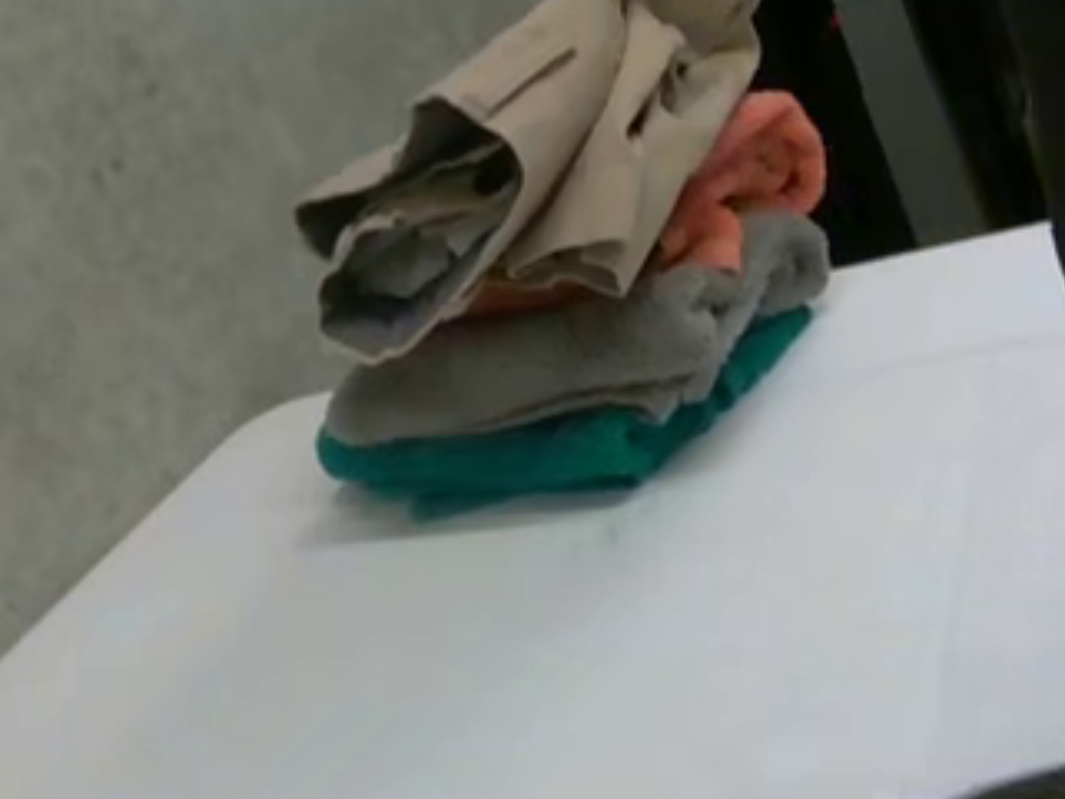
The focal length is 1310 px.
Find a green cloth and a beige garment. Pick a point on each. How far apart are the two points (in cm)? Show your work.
Green cloth: pixel (615, 445), depth: about 57.9 cm
Beige garment: pixel (562, 144), depth: about 53.6 cm
Difference in the image plane: about 13.4 cm
Depth difference = 57.9 - 53.6 = 4.3 cm
Distance = sqrt(difference in the image plane^2 + depth difference^2) = sqrt(13.4^2 + 4.3^2) = 14.1 cm
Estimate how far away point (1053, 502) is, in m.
0.46
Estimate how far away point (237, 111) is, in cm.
103.5
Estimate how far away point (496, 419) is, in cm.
61.7
